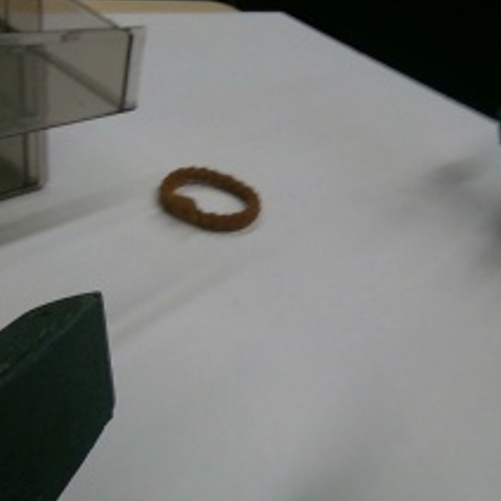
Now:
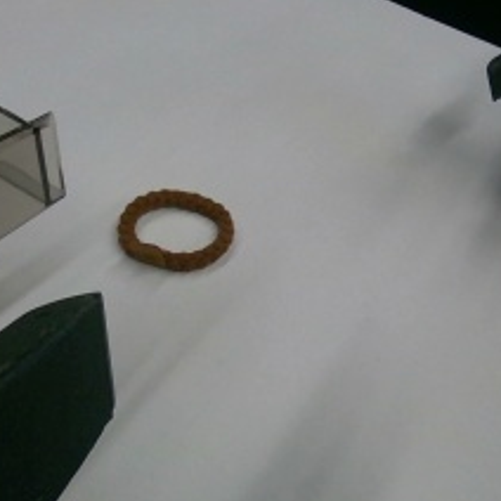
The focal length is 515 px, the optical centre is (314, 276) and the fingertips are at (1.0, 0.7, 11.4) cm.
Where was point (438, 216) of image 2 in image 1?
[442, 236]
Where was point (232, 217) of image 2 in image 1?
[259, 198]
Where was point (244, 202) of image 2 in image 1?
[271, 192]
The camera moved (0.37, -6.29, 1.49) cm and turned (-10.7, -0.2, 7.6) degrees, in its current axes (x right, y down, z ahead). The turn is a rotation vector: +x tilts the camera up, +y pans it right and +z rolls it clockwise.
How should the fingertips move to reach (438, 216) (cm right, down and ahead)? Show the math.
Match in image 1: (442, 236)
Lens distortion: small
Without the rotation = (442, 236) rotated by (10.7, 0.2, -7.6) degrees = (435, 119)
Disparity in y = 119 - 216 = -97 px
Pixels from centre = 119 - 276 = -157 px
Depth = (focal length × move down - pixels from centre × move ahead) / disparity = (515 × (-6.29) - (-157) × 1.49) / (-97) = (-3239.35 - (-233.93)) / (-97) = -3005.42 / (-97) = 31.0 cm
Right of the camera = (x - centre x) × depth / focal length = (438 - 314) × 31.0 / 515 = 7.5 cm
Down from the camera = (y - centre y) × depth / focal length = (216 - 276) × 31.0 / 515 = -3.6 cm
Offset = (right, down, depth) - fingertips = (7.5, -3.6, 31.0) - (1.0, 0.7, 11.4) = (6.5, -4.3, 19.6) cm
Between the fingers? no
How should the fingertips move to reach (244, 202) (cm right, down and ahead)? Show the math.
Match in image 1: (271, 192)
Lens distortion: small
Without the rotation = (271, 192) rotated by (10.7, 0.2, -7.6) degrees = (253, 96)
Disparity in y = 96 - 202 = -106 px
Pixels from centre = 96 - 276 = -180 px
Depth = (focal length × move down - pixels from centre × move ahead) / disparity = (515 × (-6.29) - (-180) × 1.49) / (-106) = (-3239.35 - (-268.2)) / (-106) = -2971.15 / (-106) = 28.0 cm
Right of the camera = (x - centre x) × depth / focal length = (244 - 314) × 28.0 / 515 = -3.8 cm
Down from the camera = (y - centre y) × depth / focal length = (202 - 276) × 28.0 / 515 = -4.0 cm
Offset = (right, down, depth) - fingertips = (-3.8, -4.0, 28.0) - (1.0, 0.7, 11.4) = (-4.8, -4.7, 16.6) cm
Between the fingers? no
